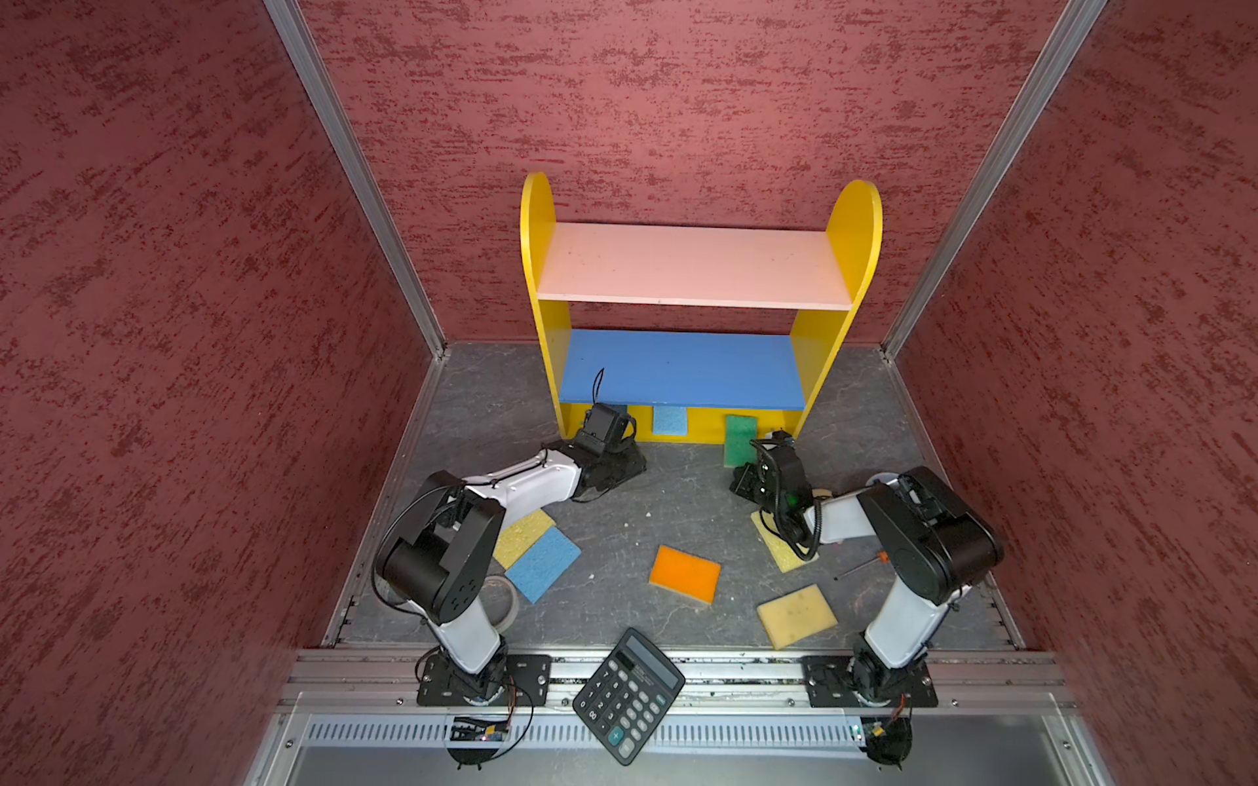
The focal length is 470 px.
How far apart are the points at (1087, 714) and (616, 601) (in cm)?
74.1
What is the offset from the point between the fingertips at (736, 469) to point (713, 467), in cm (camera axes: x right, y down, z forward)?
-4.7, -0.4, 1.0
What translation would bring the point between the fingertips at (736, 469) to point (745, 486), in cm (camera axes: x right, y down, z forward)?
-0.3, 1.4, -10.6
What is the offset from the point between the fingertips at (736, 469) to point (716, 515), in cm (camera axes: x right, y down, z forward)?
-5.0, 8.1, -6.0
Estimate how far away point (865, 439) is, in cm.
106.4
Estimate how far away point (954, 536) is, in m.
0.497
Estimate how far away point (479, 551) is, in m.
0.475
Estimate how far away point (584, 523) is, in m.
0.926
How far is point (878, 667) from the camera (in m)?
0.655
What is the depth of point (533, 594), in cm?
82.8
